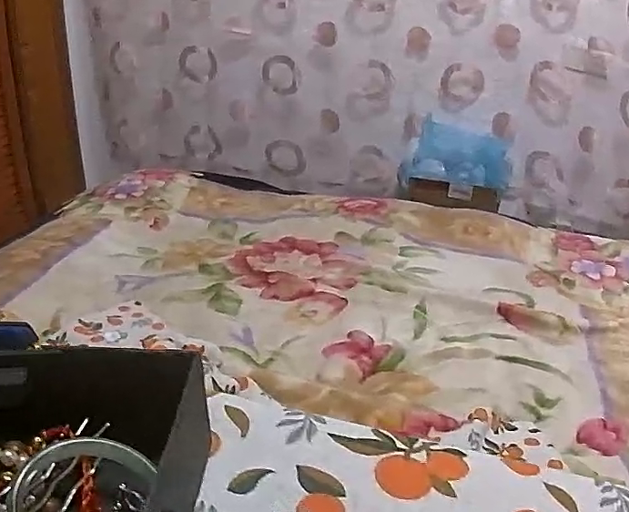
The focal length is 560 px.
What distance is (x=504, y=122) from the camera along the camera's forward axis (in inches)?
73.61

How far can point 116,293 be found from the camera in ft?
3.160

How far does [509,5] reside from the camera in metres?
1.707

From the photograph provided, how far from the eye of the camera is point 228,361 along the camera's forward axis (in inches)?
30.55

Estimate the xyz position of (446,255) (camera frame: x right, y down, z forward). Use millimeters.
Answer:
(274, -9, 1152)

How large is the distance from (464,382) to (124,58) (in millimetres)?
1900

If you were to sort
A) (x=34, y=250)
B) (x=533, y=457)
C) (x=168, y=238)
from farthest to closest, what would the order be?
(x=168, y=238)
(x=34, y=250)
(x=533, y=457)

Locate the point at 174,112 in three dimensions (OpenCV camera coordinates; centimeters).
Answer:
(-52.8, -58.5, 213.2)

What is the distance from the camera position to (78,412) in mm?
233

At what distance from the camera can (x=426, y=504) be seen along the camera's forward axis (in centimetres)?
22.2

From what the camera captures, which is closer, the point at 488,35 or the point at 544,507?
the point at 544,507

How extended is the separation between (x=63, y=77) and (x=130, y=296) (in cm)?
148.2

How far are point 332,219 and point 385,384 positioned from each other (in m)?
0.608

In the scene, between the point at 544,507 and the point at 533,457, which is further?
the point at 533,457

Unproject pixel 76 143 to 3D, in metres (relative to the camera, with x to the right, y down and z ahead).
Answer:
(-0.935, -0.496, 2.112)

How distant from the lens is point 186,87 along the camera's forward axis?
82.08 inches

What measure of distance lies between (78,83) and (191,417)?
2252 mm

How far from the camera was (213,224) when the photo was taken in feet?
4.189

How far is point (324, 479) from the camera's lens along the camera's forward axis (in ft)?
0.770

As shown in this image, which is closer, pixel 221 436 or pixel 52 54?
pixel 221 436

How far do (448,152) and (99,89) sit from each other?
1.385m

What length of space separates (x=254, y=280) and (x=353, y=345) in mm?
271

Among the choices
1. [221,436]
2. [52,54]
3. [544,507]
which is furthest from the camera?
[52,54]
